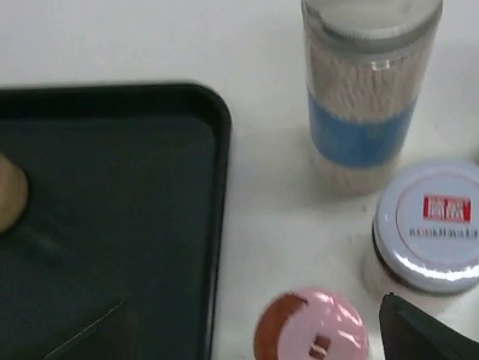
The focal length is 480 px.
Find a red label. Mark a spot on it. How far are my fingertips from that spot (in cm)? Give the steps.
Where the fingertips would meet: pixel (256, 310), depth ≈ 14.9 cm
Red label: pixel (440, 208), depth ≈ 21.2 cm
Ahead = object depth − fingertip depth = 21.2 − 14.9 = 6.3 cm
Right of the fingertips ≈ 8.1 cm
Down from the fingertips ≈ -3.7 cm
Distance = √(ahead² + right² + down²) = √(6.3² + 8.1² + (-3.7)²) = 10.9 cm
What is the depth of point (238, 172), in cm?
33.6
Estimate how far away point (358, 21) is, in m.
0.183
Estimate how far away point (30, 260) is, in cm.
33.3
